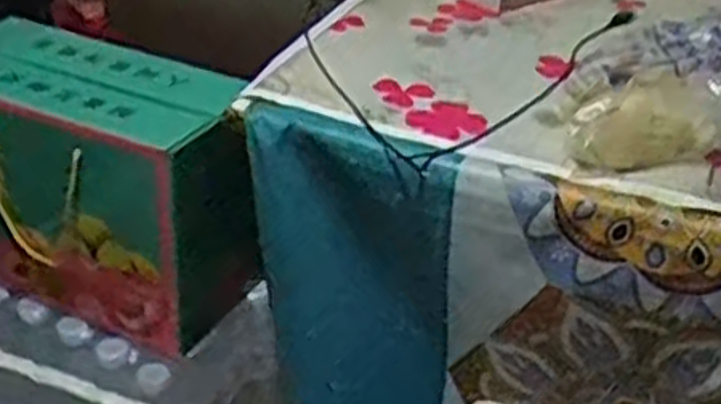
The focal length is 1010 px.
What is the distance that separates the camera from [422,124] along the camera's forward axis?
799mm

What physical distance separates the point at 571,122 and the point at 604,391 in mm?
232

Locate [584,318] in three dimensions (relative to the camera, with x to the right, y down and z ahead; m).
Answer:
(0.174, 0.090, 0.778)

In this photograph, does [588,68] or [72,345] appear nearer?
[588,68]

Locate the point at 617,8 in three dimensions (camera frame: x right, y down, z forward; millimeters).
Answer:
(260, -195, 1015)

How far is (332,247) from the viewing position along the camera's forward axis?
84.6 centimetres

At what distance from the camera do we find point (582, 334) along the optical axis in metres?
0.790

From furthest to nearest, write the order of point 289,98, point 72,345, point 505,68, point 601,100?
point 72,345, point 505,68, point 289,98, point 601,100

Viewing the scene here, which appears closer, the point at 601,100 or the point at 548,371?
the point at 601,100

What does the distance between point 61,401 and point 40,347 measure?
0.112m

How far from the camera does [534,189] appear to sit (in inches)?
28.72

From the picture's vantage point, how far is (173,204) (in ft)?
3.059

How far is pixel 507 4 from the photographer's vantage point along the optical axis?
1017mm

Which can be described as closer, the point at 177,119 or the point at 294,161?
the point at 294,161

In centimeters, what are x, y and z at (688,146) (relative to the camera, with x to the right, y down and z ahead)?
(24.7, -4.2, 75.2)

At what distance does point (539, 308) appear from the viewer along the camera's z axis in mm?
793

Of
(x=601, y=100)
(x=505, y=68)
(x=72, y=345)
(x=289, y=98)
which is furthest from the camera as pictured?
(x=72, y=345)

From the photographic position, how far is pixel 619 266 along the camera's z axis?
2.429 feet

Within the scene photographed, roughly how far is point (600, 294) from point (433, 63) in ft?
0.888

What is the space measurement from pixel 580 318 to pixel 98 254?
18.89 inches

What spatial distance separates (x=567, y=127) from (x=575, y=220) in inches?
2.77

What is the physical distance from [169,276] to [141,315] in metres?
0.058

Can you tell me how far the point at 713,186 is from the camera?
73.6 centimetres
